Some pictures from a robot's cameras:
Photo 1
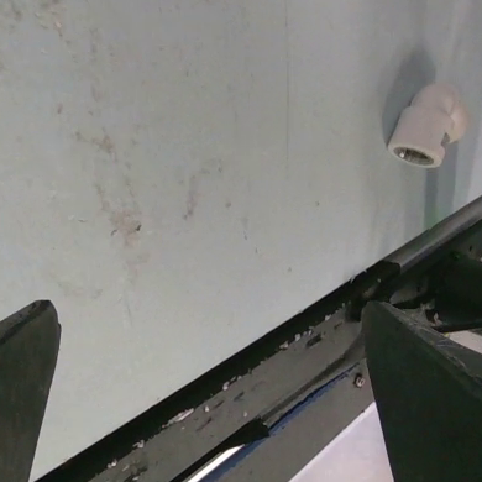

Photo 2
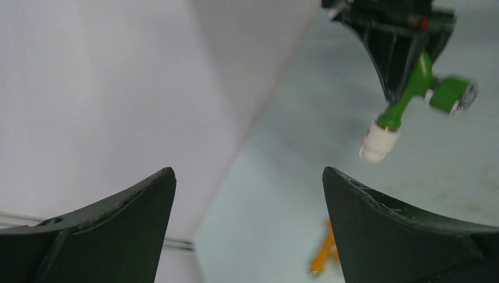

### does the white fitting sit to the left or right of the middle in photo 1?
right

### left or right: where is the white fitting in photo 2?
right

